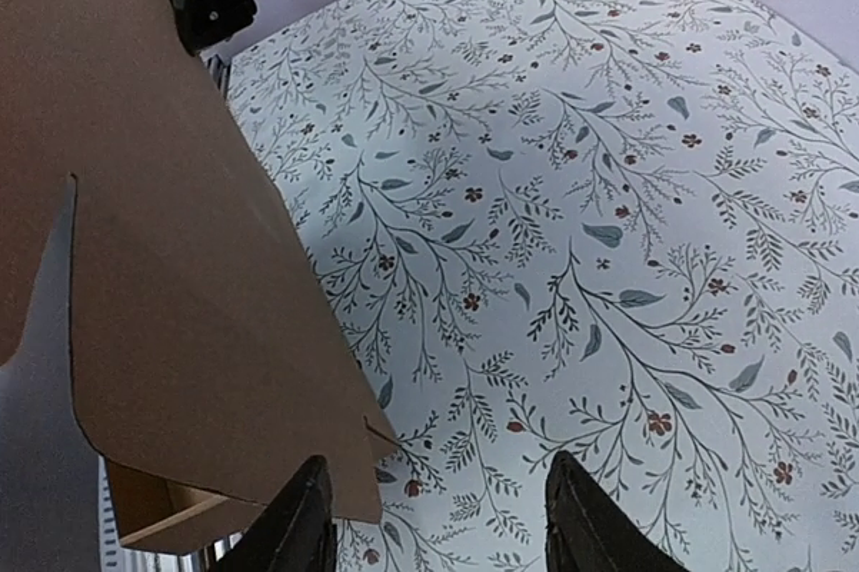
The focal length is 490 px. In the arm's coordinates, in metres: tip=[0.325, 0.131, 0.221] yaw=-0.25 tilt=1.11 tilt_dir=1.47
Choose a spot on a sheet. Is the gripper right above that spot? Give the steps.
Sheet: pixel (583, 186)
Where the gripper would land: (546, 515)
Offset right in the image ≈ 0.065 m
Offset up in the image ≈ 0.248 m
Image right, in the arm's axes = (cos(yaw), sin(yaw)) = (cos(-0.25), sin(-0.25)) = (0.969, -0.247)
Image up, in the arm's axes = (-sin(yaw), cos(yaw)) = (0.247, 0.969)
Move = offset right * image right + offset up * image up = 0.065 * (0.969, -0.247) + 0.248 * (0.247, 0.969) = (0.124, 0.224) m
Target = tip + move = (0.325, 0.131) + (0.124, 0.224) = (0.449, 0.355) m
Length of the move = sqrt(0.124^2 + 0.224^2) = 0.256 m
Lined up (within 0.02 m)? 0.256 >= 0.02, so no
